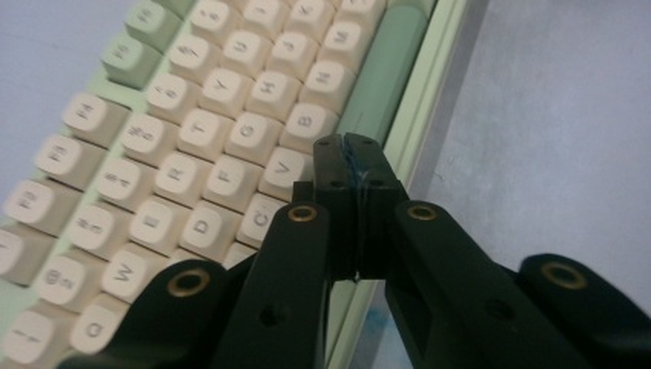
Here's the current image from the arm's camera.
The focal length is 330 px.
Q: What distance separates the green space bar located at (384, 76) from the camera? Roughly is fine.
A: 12 centimetres
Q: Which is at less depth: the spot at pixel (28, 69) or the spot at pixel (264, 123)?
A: the spot at pixel (264, 123)
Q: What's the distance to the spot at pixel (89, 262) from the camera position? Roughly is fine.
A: 11 centimetres
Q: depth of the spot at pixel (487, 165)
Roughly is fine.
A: 13 centimetres
